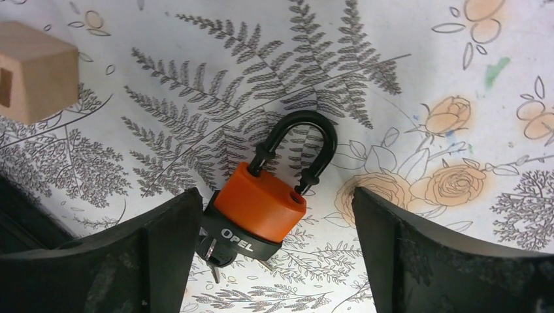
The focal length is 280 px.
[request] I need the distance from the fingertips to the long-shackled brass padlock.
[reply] 0.017 meters.
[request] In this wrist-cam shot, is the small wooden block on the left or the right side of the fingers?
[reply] Left.
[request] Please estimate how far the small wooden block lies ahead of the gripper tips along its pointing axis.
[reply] 0.022 meters.
